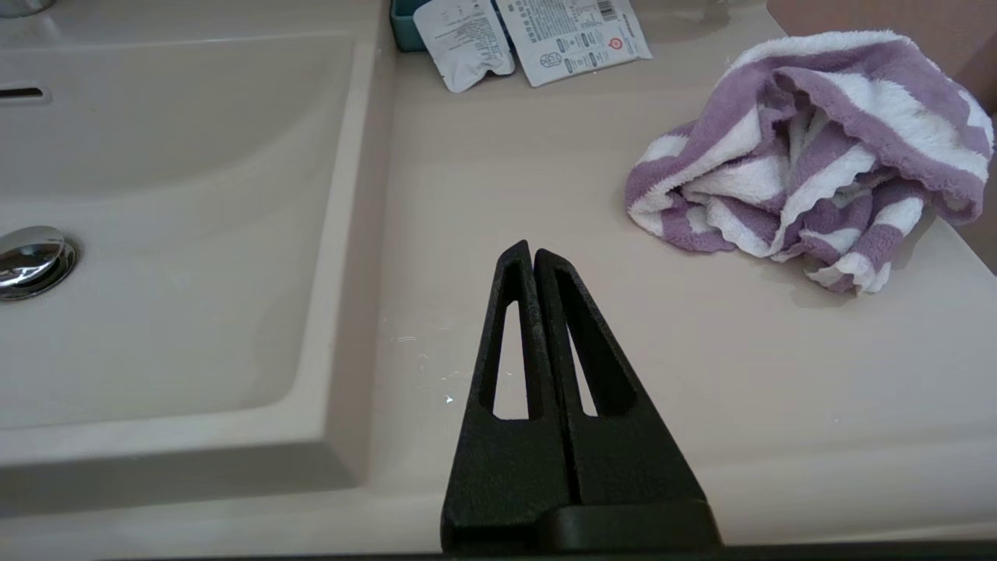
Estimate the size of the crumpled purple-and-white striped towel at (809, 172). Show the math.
Real size ≈ 13.4 cm
Edges: (786, 259), (848, 31)
Size in the image = √((848 - 786)² + (259 - 31)²) = 236 px
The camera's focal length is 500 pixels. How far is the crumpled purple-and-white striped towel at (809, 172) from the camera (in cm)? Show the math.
Depth = focal length × real size / size in the image = 500 × 13.4 / 236 = 28.4 cm
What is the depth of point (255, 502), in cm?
22.9
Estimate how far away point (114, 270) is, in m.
0.371
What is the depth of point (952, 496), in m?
0.218
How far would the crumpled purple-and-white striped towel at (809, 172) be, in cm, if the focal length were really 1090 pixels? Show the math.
Depth = focal length × real size / size in the image = 1090 × 13.4 / 236 = 61.9 cm
